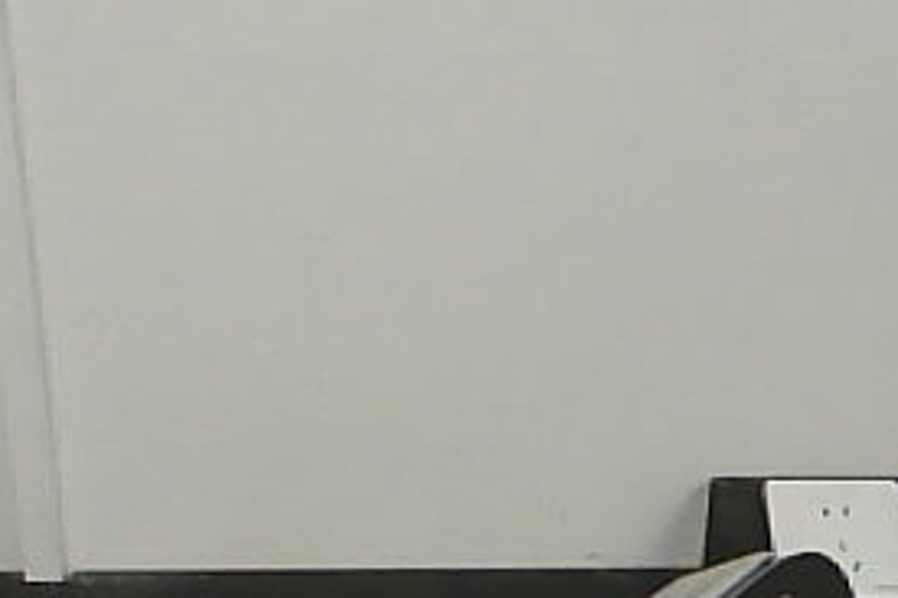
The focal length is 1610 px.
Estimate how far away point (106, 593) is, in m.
1.049
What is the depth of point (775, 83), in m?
0.937
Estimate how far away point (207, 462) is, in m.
1.035
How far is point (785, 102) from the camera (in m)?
0.941
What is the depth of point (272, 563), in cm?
106.3
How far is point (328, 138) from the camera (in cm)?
94.5
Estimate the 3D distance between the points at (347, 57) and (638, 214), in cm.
19.6
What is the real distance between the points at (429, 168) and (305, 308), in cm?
11.6
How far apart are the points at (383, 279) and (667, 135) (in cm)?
19.1
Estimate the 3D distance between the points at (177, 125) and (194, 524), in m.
0.265
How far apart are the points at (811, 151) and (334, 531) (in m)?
0.384
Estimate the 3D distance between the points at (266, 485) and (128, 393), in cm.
10.6
